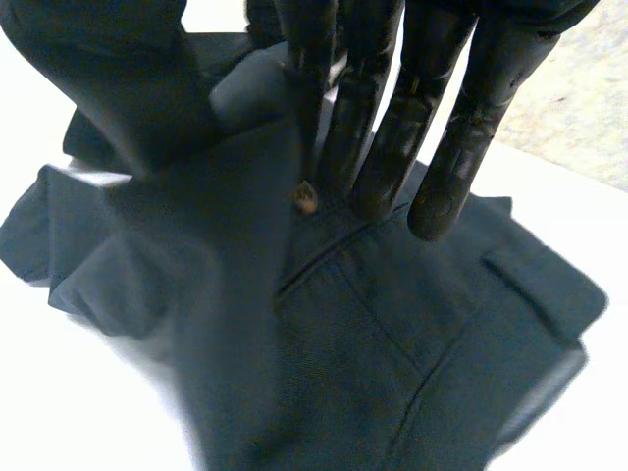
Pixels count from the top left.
* **shallower of pixel column 583, row 213 and pixel column 567, row 185:** pixel column 583, row 213
* **pixel column 601, row 142 range from camera:** 58.9 cm
* **pixel column 567, row 185 ↔ pixel column 544, row 81 distance:** 20.2 cm
